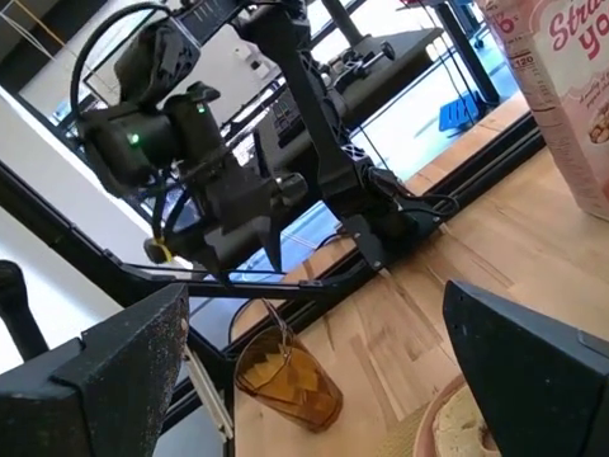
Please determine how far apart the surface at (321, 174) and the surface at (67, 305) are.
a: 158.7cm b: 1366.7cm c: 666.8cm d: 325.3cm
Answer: d
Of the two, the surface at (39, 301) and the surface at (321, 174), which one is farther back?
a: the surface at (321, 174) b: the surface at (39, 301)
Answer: b
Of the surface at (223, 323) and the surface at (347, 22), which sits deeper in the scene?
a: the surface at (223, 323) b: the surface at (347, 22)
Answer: b
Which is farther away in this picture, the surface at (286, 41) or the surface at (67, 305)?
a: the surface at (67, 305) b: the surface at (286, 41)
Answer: a
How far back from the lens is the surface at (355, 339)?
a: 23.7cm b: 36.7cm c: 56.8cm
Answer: c
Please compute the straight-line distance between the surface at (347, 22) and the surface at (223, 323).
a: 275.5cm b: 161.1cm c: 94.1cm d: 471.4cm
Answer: c
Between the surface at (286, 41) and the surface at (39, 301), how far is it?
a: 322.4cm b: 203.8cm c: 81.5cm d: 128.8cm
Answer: a
